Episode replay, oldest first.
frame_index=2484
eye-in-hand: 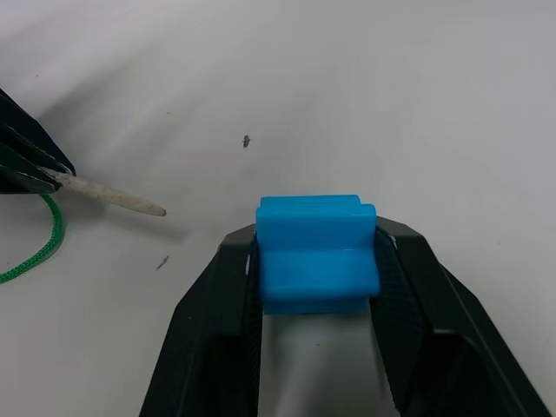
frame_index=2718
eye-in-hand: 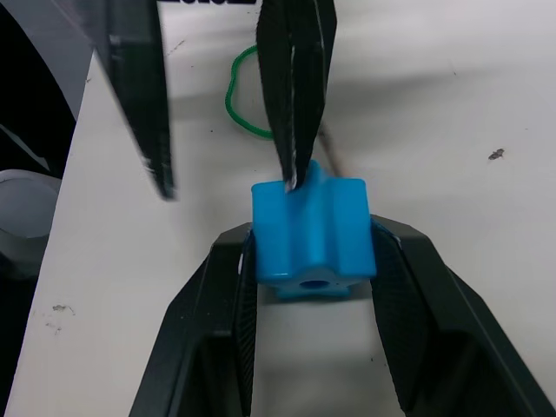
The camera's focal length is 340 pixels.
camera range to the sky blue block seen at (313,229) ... 7.9 centimetres
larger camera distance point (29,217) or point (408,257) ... Point (29,217)
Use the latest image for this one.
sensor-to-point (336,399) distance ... 8.0 centimetres
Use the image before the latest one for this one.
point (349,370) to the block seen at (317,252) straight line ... 2.9 centimetres
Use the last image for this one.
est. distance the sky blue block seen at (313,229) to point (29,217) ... 23.2 centimetres
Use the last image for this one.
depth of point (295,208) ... 8.4 centimetres
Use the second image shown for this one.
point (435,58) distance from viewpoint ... 14.0 centimetres
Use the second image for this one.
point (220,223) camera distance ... 10.5 centimetres
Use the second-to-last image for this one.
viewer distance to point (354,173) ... 11.5 centimetres
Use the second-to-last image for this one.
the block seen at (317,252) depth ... 8.4 centimetres
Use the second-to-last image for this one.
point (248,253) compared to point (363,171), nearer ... Point (248,253)
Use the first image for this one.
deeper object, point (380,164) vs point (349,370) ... Point (380,164)
